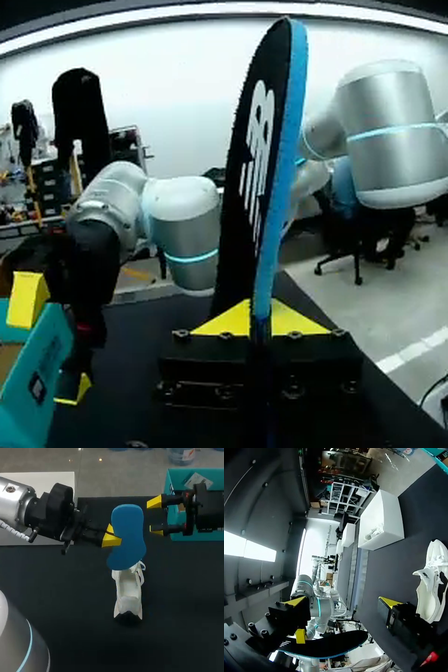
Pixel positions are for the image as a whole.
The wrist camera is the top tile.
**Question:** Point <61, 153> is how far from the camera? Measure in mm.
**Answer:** 1877 millimetres.

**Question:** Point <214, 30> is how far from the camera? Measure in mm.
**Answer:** 2825 millimetres.

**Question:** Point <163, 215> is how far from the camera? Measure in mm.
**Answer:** 400 millimetres.

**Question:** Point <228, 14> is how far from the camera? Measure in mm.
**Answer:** 2747 millimetres.

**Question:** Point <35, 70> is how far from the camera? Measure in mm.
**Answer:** 2663 millimetres.

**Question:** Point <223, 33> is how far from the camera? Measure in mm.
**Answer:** 2845 millimetres.

